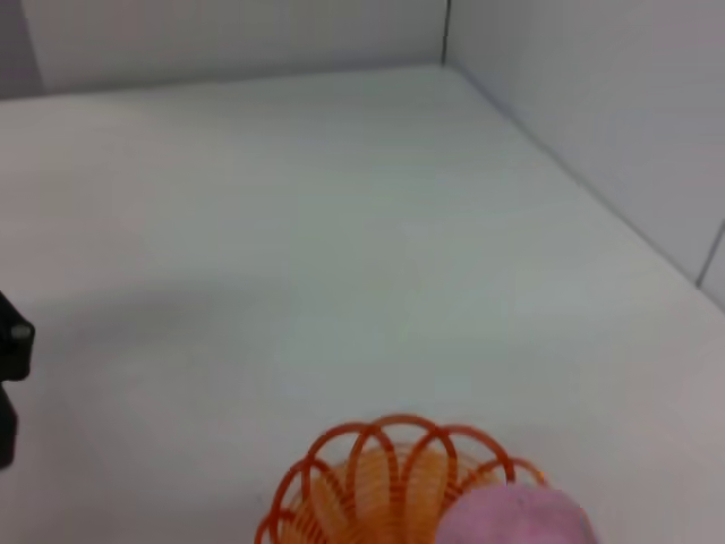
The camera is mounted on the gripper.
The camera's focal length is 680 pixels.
Which is further off, pixel (x=49, y=274) or the basket at (x=374, y=489)?

pixel (x=49, y=274)

Please determine whether pixel (x=559, y=241) is closer to the camera than pixel (x=254, y=406). Yes or no?

no

So is pixel (x=419, y=116) further from the camera than 300 millimetres, would you say? Yes or no?

yes

What's the z-distance of pixel (x=288, y=290) from the camera? A rough figure will do. Write numbers in words.

four hundred thirty-six millimetres

Is pixel (x=151, y=448) farther from the camera than pixel (x=68, y=92), or is it the other way around?

pixel (x=68, y=92)

Say how far the basket at (x=374, y=489) is from pixel (x=254, y=406). A rough figure will do. Write numbers in words.

ninety-one millimetres

